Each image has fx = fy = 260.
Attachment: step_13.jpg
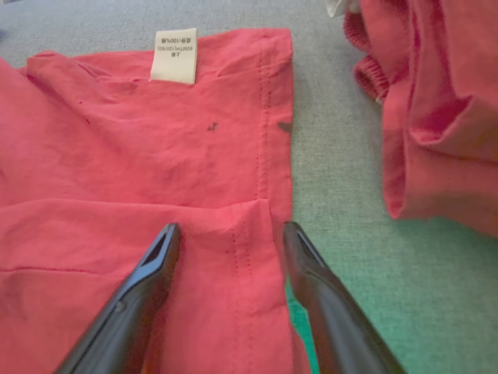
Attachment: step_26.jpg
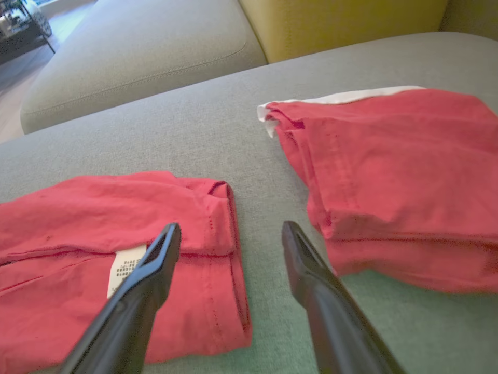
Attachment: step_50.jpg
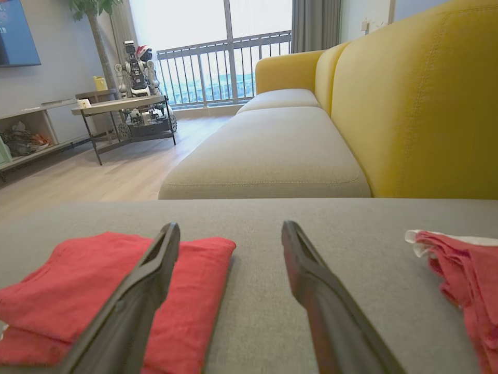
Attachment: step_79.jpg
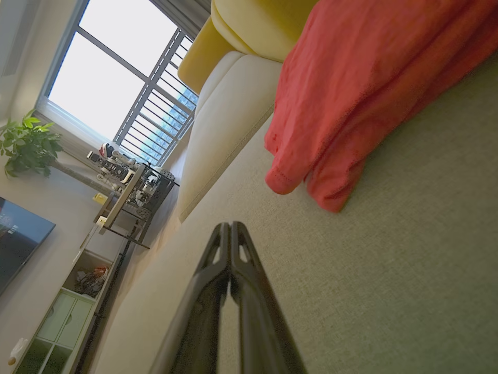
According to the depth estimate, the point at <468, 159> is 16.3 centimeters from the camera.
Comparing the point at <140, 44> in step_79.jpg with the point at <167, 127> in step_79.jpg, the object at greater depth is the point at <167, 127> in step_79.jpg.
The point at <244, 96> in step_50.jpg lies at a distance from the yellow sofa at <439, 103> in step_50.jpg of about 368.5 centimeters.
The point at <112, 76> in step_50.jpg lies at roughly 320.0 centimeters from the camera.
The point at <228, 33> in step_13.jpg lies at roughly 16.8 centimeters from the camera.
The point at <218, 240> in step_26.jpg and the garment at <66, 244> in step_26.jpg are 11.7 centimeters apart.
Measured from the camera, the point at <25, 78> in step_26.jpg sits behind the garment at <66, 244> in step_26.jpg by 150.3 centimeters.
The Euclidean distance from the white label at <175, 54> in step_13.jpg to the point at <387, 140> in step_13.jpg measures 12.6 centimeters.
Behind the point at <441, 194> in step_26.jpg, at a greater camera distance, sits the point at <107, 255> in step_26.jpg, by 2.7 centimeters.
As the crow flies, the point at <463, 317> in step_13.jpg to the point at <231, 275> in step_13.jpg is 9.6 centimeters.
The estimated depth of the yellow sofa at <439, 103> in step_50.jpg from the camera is 50.5 centimeters.
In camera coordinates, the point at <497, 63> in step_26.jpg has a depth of 31.2 centimeters.
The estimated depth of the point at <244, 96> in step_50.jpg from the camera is 396.7 centimeters.
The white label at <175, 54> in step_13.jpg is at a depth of 15.6 centimeters.
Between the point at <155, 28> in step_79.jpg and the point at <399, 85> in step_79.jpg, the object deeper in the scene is the point at <155, 28> in step_79.jpg.
